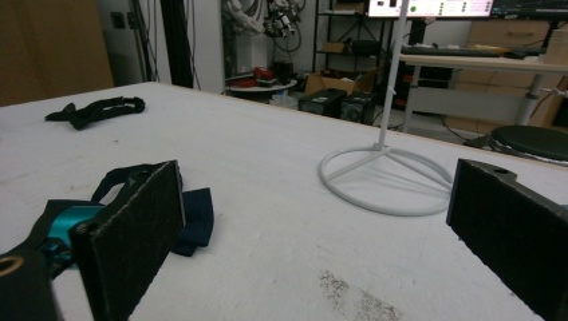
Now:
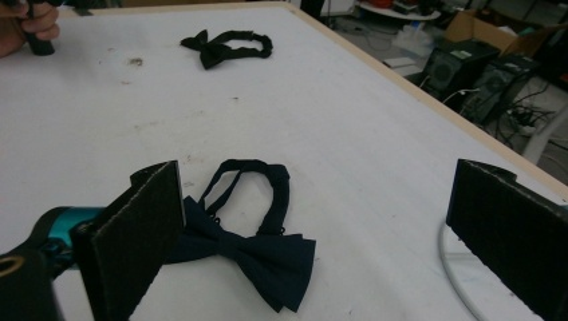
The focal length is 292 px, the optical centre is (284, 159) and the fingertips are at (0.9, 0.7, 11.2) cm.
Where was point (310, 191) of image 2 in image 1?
[202, 178]
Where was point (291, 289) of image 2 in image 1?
[199, 231]
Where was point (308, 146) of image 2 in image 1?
[195, 153]
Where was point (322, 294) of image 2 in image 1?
[232, 233]
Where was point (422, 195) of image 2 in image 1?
[300, 157]
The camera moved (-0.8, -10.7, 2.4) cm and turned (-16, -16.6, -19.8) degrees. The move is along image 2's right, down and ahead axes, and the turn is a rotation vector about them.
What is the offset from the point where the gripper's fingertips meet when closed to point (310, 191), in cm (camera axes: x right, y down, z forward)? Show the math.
Match in image 1: (202, 178)
Lens distortion: small
Corrected for the turn = (202, 178) rotated by (16, 16.6, 19.8) degrees = (299, 83)
Disparity in y = 83 − 191 = -108 px
Pixels from centre = 83 − 159 = -76 px
Depth = (focal length × move down − pixels from centre × move ahead) ÷ disparity = (292 × (-10.7) − (-76) × 2.4) ÷ (-108) = (-3124.4 − (-182.4)) ÷ (-108) = -2942 ÷ (-108) = 27.2 cm
Right of the camera = (x − centre x) × depth ÷ focal length = (310 − 284) × 27.2 ÷ 292 = 2.4 cm
Down from the camera = (y − centre y) × depth ÷ focal length = (191 − 159) × 27.2 ÷ 292 = 3.0 cm
From the fingertips = (right, down, depth) − fingertips = (2.4, 3.0, 27.2) − (0.9, 0.7, 11.2) = (1.5, 2.3, 16.0) cm
Would closing now pinch that exact spot? no
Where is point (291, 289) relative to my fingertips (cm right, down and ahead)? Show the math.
Match in image 1: (199, 231)
Lens distortion: small
Corrected for the turn = (199, 231) rotated by (16, 16.6, 19.8) degrees = (281, 131)
Disparity in y = 131 − 289 = -158 px
Pixels from centre = 131 − 159 = -28 px
Depth = (focal length × move down − pixels from centre × move ahead) ÷ disparity = (292 × (-10.7) − (-28) × 2.4) ÷ (-158) = (-3124.4 − (-67.2)) ÷ (-158) = -3057.2 ÷ (-158) = 19.3 cm
Right of the camera = (x − centre x) × depth ÷ focal length = (291 − 284) × 19.3 ÷ 292 = 0.5 cm
Down from the camera = (y − centre y) × depth ÷ focal length = (289 − 159) × 19.3 ÷ 292 = 8.6 cm
From the fingertips = (right, down, depth) − fingertips = (0.5, 8.6, 19.3) − (0.9, 0.7, 11.2) = (-0.4, 7.9, 8.1) cm
Would closing now pinch that exact spot? no
